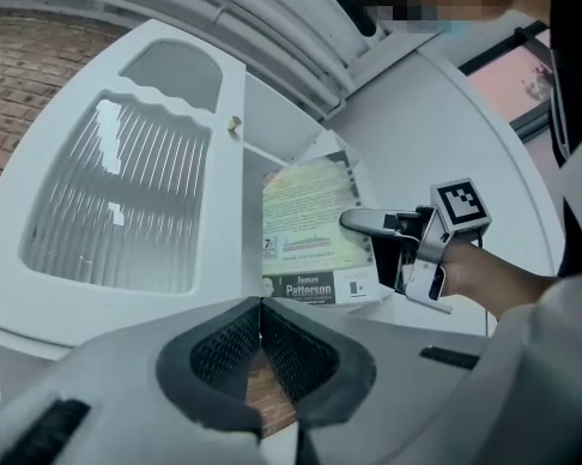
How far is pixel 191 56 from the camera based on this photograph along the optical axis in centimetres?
25.5

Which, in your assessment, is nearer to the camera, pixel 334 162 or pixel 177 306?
pixel 177 306

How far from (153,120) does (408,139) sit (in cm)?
131.3

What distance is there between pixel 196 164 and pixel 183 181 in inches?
1.35

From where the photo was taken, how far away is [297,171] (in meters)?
0.32

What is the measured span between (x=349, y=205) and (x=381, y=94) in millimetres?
1461

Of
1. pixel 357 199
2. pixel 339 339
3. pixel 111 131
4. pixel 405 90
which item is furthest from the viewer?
pixel 405 90

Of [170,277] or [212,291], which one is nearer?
[170,277]

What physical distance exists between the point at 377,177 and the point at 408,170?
0.651 feet

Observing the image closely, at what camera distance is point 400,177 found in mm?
1014

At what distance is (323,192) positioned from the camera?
0.959 feet

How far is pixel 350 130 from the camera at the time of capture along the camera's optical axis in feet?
4.26

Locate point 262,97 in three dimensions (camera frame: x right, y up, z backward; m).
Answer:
(-0.078, 0.438, -0.489)

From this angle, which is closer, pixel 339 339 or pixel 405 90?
pixel 339 339

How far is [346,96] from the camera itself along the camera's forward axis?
1.23 m

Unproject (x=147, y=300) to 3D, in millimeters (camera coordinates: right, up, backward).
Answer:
(-132, -69, -136)

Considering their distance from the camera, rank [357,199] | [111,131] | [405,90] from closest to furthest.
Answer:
[111,131], [357,199], [405,90]

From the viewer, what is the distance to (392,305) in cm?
68.8

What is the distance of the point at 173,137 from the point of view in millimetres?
196

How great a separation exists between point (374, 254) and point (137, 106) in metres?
0.39

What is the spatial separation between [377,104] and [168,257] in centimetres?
160.0

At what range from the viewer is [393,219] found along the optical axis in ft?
0.75

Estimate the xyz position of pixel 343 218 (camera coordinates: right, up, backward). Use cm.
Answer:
(7.6, 1.9, -26.5)
